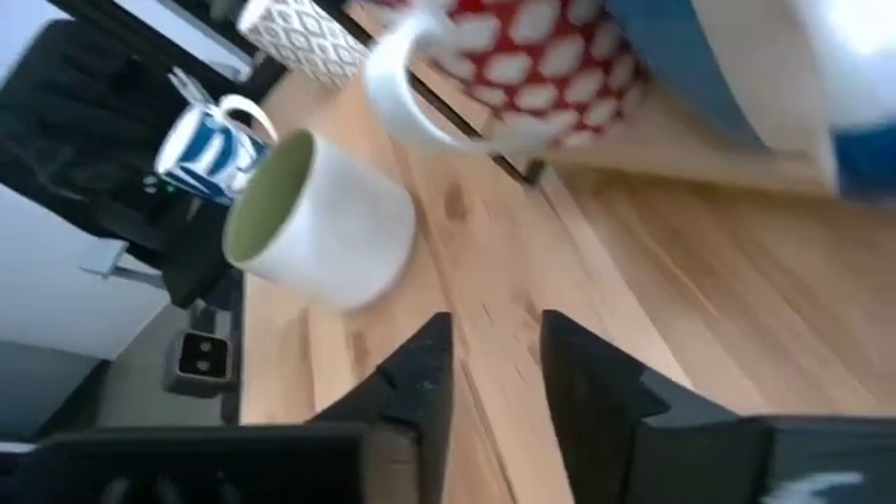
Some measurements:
Measured at the fingertips, my distance to the red-patterned mug near x=536, y=55 is 9.0 centimetres.
Relative to my fingers, the white handle near x=424, y=28 is on my left.
The lateral offset of the blue mug near x=210, y=154 from the gripper fingertips is 23.4 centimetres to the left.
